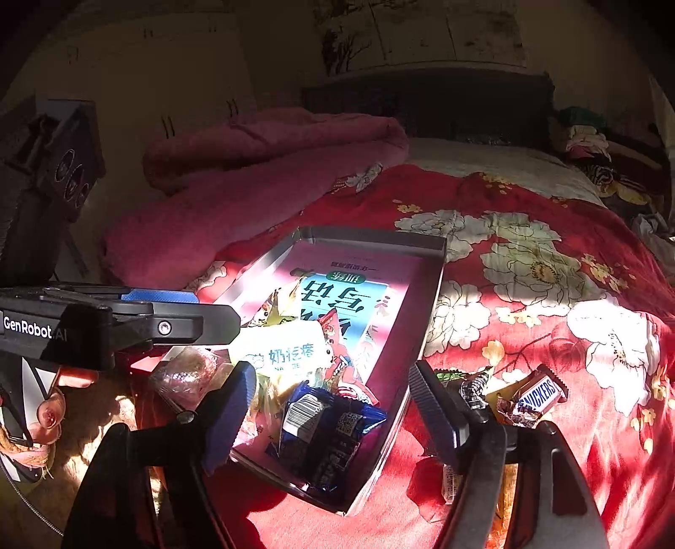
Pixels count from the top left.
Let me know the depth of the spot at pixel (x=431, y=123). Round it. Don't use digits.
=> sixty-two inches
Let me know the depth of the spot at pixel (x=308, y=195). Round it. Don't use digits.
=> twenty-one inches
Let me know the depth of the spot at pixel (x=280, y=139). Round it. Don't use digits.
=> twenty-eight inches
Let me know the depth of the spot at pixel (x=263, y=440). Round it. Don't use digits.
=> seven inches
